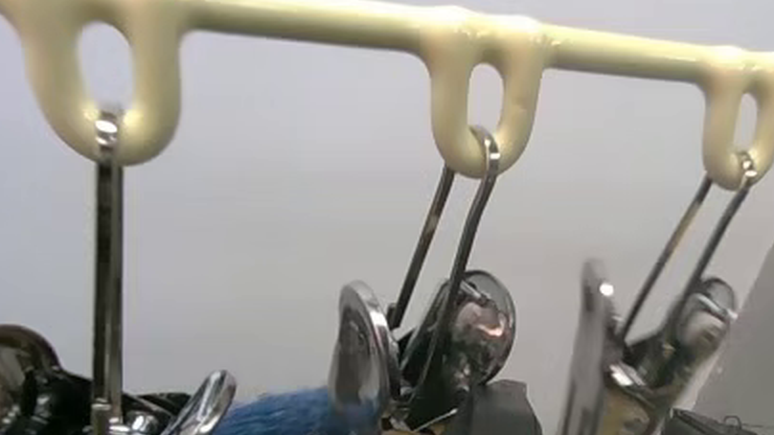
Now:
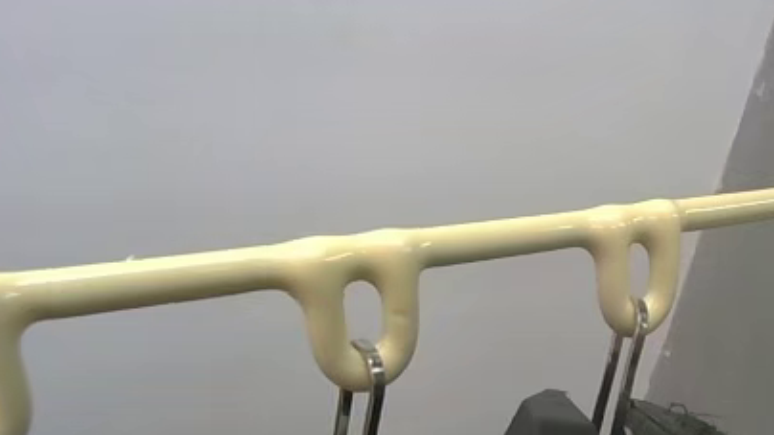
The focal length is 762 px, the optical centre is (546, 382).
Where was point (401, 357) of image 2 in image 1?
moved
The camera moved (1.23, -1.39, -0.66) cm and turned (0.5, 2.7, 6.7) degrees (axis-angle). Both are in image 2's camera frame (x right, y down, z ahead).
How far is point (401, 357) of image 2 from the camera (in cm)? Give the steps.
Match in image 1: it moved, so can't triangulate
Depth by eye ~ 11.9 cm
